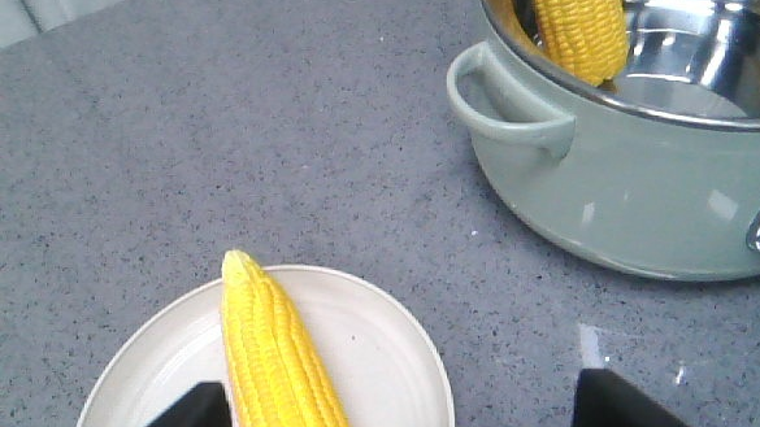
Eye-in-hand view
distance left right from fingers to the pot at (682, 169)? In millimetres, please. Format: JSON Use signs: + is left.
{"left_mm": -128}
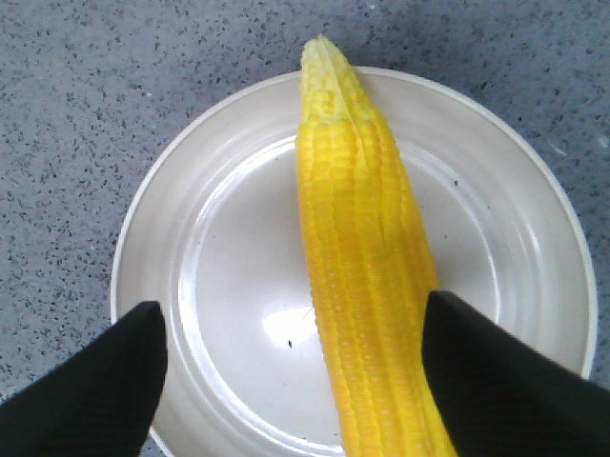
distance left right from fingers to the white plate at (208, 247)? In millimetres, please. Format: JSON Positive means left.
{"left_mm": 40}
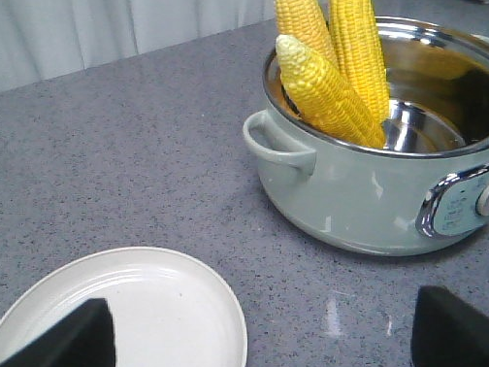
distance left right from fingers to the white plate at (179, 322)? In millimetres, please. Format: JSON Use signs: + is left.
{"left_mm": 67}
